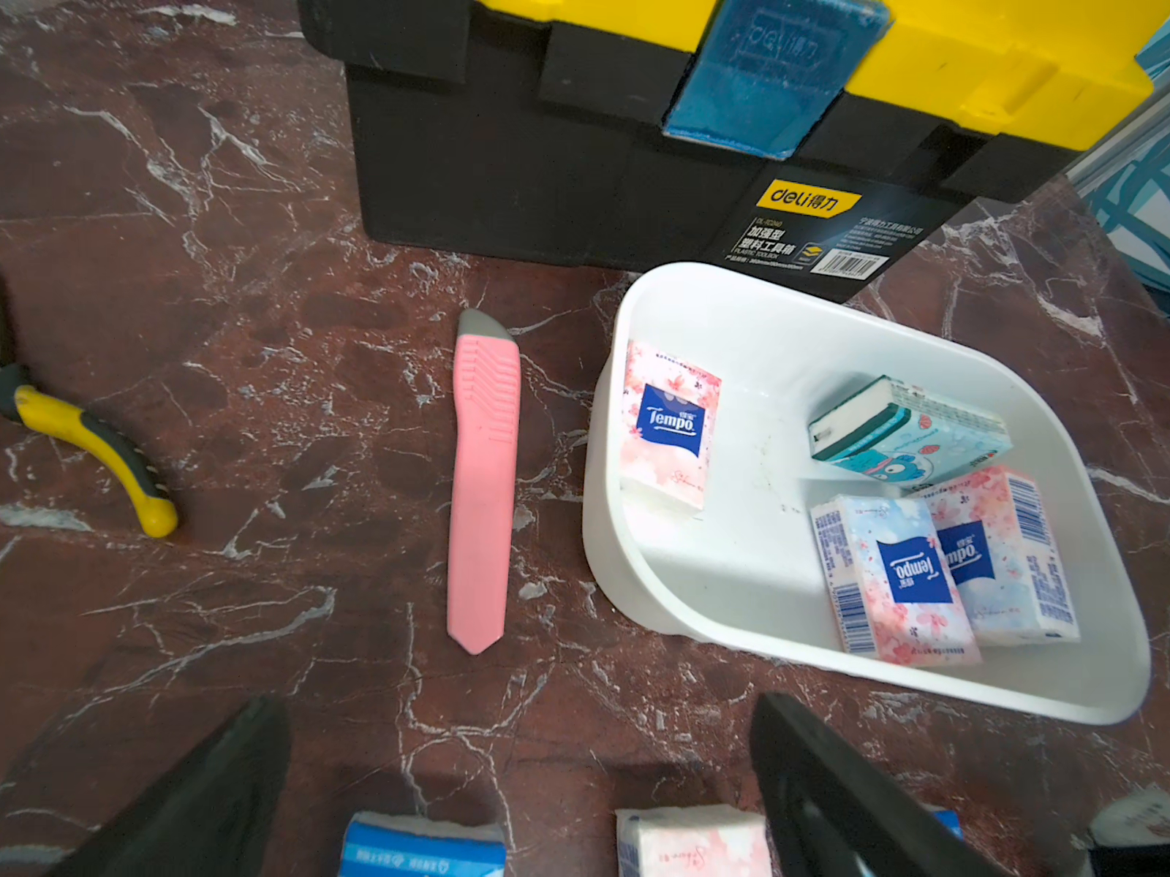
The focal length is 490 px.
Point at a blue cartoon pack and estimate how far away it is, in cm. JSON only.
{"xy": [897, 433], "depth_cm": 25.1}
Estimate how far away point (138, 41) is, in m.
0.306
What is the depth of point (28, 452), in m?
0.201
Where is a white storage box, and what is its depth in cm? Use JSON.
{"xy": [717, 574], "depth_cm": 24.3}
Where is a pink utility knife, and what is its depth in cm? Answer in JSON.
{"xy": [488, 354], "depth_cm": 25.1}
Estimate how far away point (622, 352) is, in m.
0.207
